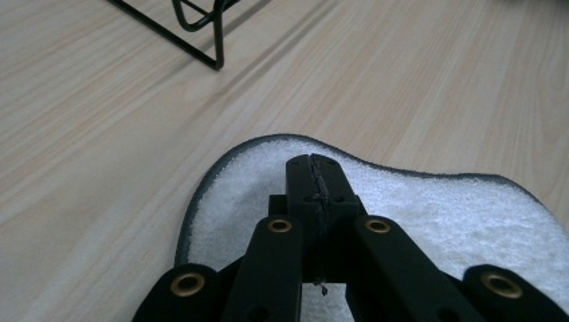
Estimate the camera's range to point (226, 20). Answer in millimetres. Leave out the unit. 177
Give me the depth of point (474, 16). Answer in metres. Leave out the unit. 0.225
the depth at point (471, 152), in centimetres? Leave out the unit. 16.2
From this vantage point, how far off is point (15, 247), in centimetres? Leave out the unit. 10.6
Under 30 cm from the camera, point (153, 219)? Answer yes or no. yes
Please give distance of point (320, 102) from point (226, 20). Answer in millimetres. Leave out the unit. 79
